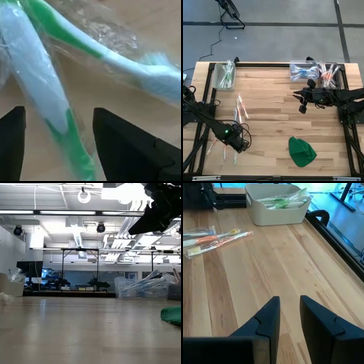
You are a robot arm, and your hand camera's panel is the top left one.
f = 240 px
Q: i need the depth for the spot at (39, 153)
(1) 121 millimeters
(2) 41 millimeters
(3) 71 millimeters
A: 1
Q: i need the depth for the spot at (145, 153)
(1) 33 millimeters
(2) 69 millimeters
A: 2
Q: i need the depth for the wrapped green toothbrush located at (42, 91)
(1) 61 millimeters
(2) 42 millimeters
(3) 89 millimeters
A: 3
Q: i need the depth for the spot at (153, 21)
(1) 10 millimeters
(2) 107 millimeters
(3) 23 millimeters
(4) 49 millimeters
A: 2
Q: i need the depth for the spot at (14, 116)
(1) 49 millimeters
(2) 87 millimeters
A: 2
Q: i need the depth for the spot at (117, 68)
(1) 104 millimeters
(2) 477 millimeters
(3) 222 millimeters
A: 1
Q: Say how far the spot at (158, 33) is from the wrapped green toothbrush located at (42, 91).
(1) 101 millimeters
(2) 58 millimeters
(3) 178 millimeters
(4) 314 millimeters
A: 2
